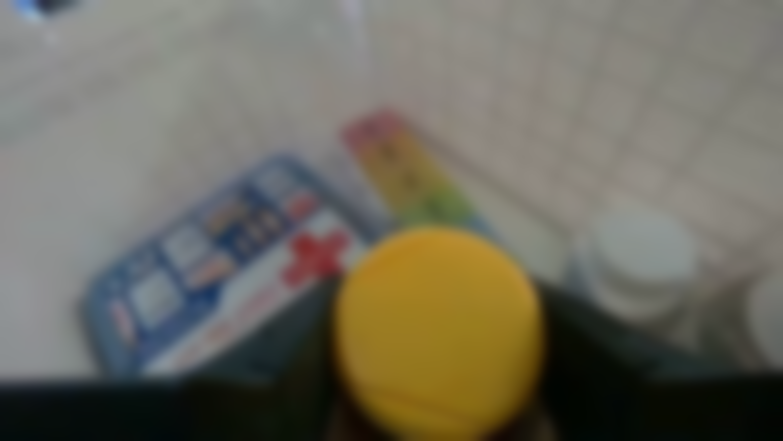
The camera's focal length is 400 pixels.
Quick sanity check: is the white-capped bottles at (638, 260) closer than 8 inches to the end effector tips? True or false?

true

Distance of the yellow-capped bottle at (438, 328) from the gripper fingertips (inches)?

1.1 inches

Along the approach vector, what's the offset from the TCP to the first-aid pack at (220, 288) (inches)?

4.0 inches

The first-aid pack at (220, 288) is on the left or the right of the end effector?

left

